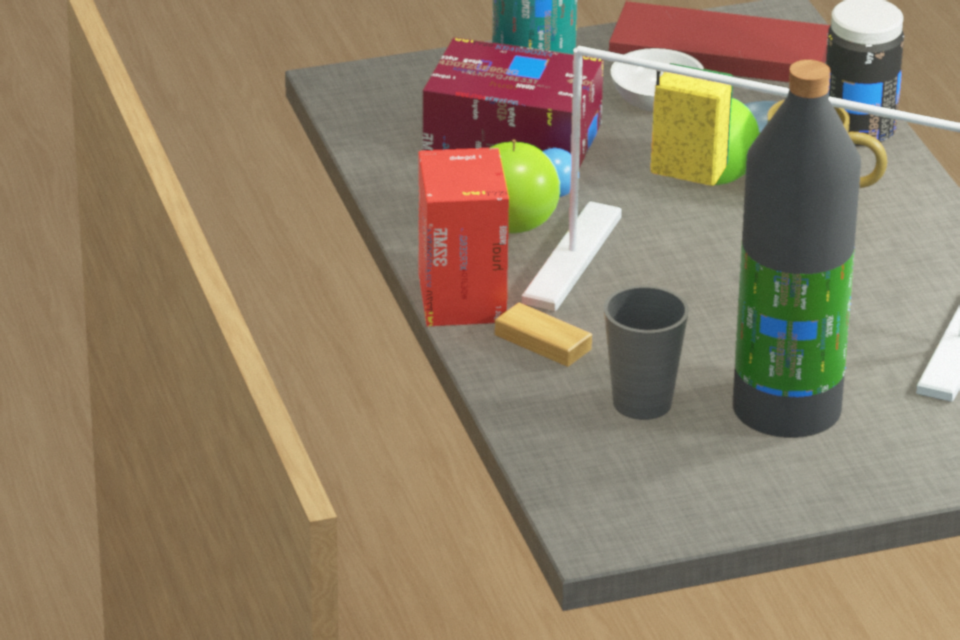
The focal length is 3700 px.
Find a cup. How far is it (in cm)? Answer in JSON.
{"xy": [644, 348], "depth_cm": 290.5}
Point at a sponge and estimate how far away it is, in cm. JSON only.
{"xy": [691, 127], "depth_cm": 302.8}
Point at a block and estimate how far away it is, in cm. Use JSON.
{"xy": [543, 334], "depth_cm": 302.3}
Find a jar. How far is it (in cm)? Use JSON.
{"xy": [866, 62], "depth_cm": 325.4}
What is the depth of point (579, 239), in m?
3.153
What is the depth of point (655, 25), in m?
3.447
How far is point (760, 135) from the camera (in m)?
2.834
